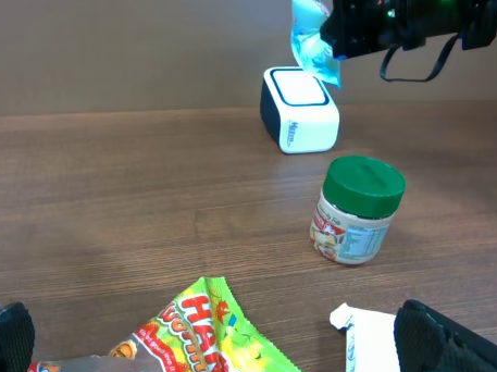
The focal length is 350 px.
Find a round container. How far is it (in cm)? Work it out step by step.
Pixel: (363, 188)
Edges: (338, 261), (374, 159)
Span in the image = √((374 - 338)² + (261 - 159)²) = 108 px
True span ≈ 9.9 cm
Distance from the camera = focal length × true span / span in the image = 350 × 9.9 / 108 = 32.1 cm
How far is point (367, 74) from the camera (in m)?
0.647
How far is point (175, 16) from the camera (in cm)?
52.8
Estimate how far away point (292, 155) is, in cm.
50.3
